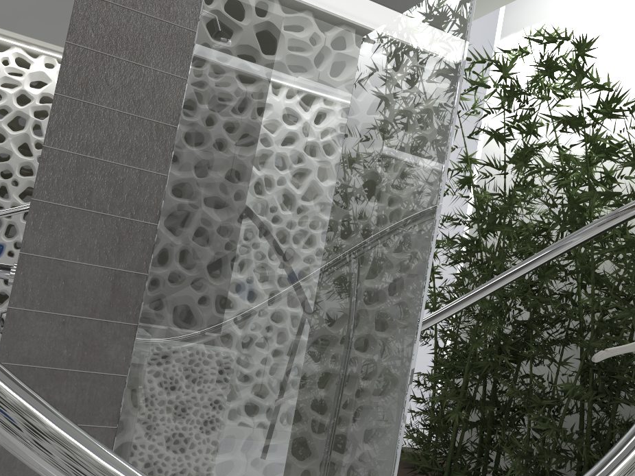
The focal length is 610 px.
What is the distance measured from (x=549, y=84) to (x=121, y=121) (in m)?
4.41

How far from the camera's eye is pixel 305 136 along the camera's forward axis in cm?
179

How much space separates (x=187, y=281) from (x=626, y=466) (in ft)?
3.62

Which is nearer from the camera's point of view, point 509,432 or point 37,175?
point 37,175

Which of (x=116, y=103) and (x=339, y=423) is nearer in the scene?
(x=116, y=103)

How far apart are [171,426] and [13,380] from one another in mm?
1053

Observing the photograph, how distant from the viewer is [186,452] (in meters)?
1.64

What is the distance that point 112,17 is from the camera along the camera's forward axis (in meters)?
1.55

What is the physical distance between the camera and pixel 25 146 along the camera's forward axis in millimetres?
6343

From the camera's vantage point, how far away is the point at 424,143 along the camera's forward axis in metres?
1.97

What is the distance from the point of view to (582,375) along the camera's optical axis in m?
4.25

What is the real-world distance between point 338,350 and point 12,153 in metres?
4.91

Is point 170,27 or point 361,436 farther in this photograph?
point 361,436

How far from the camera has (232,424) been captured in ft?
5.54

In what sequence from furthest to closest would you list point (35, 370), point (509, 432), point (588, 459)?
1. point (509, 432)
2. point (588, 459)
3. point (35, 370)

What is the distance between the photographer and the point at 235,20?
1.69 metres

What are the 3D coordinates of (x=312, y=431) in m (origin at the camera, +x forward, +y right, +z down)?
(1.80, -0.02, 0.57)

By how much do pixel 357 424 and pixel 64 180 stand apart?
1098mm

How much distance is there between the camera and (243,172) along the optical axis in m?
1.70

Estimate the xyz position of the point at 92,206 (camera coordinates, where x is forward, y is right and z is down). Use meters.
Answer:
(1.53, -0.57, -0.08)

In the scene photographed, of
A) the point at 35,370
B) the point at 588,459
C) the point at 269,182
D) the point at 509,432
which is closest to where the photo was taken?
the point at 35,370

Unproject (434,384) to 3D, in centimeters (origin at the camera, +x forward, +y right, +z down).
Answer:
(563, 108, 135)

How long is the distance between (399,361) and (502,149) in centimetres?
475
